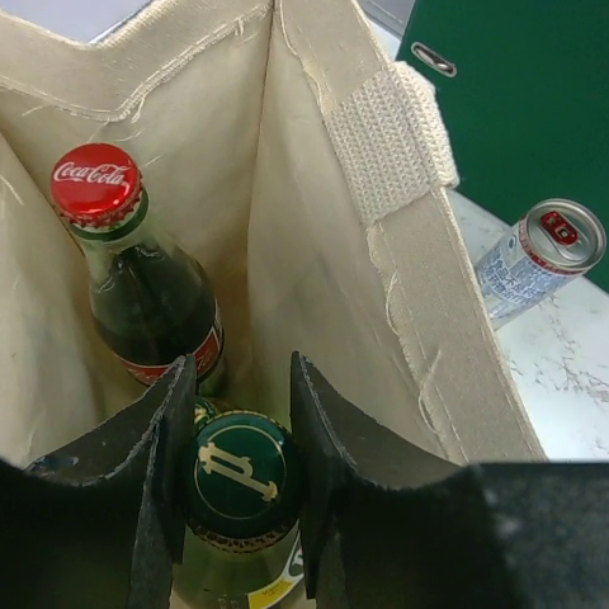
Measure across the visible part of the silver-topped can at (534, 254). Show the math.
Physical size ≈ 5.2 cm
Endpoints: (515, 224), (557, 289)
Size in pixels = √((557 - 515)² + (289 - 224)²) = 77 px
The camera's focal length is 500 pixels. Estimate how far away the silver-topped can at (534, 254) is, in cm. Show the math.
Distance = focal length × physical size / size in pixels = 500 × 5.2 / 77 = 33.8 cm
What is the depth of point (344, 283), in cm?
18.3
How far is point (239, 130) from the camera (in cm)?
21.9
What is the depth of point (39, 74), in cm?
16.1
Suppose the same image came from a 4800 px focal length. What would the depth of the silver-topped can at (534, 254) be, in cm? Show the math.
Distance = focal length × physical size / size in pixels = 4800 × 5.2 / 77 = 324.2 cm
